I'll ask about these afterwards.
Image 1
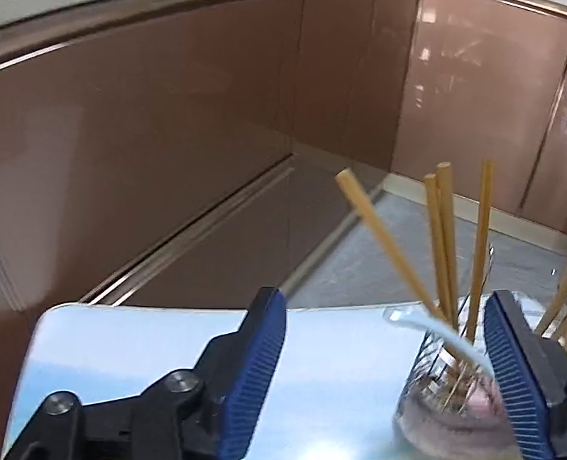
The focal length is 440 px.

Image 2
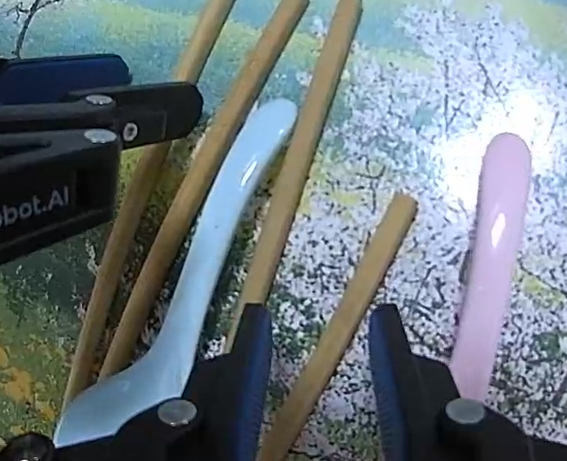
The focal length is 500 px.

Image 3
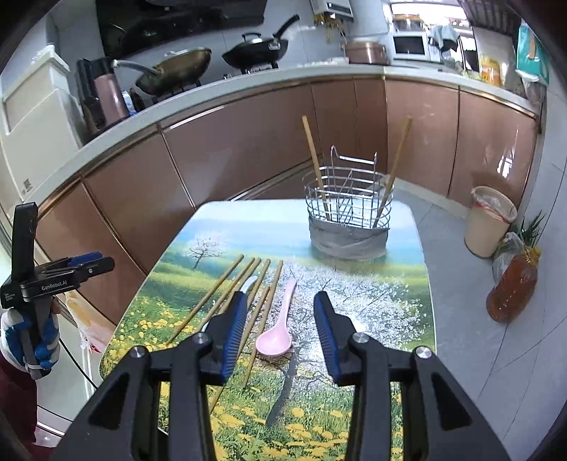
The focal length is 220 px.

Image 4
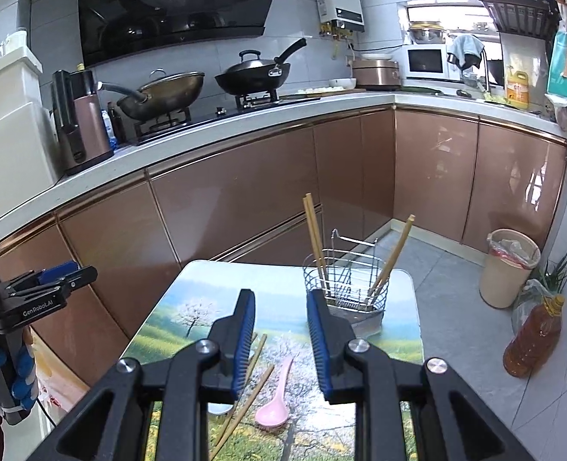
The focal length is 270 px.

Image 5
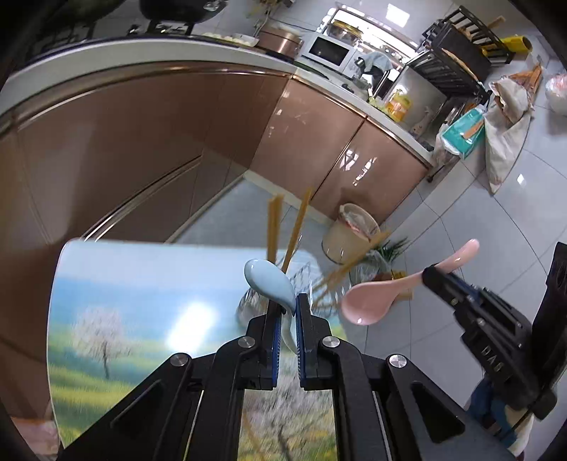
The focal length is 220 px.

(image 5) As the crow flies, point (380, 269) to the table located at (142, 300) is 42 inches.
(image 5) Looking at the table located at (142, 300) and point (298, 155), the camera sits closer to the table located at (142, 300).
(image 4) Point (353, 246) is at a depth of 50 inches.
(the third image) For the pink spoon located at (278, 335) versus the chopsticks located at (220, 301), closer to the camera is the pink spoon.
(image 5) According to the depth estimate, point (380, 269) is 43 inches from the camera.
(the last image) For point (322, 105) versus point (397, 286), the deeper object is point (322, 105).
